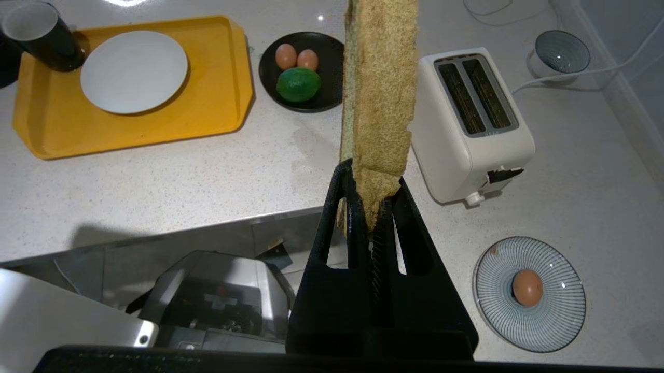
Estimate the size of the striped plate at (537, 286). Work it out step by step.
True size ≈ 18.0 cm
Opposite edges: (493, 331), (566, 258)
Size in the image = √((566 − 493)² + (331 − 258)²) = 103 px
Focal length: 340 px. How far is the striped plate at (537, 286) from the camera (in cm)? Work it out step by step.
Distance from the camera = focal length × true size ÷ size in the image = 340 × 18.0 ÷ 103 = 59.4 cm
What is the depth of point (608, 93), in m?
0.726
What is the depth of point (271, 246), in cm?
141.0
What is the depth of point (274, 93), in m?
0.677
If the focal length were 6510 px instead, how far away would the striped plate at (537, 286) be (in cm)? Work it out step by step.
Distance from the camera = focal length × true size ÷ size in the image = 6510 × 18.0 ÷ 103 = 1137.7 cm
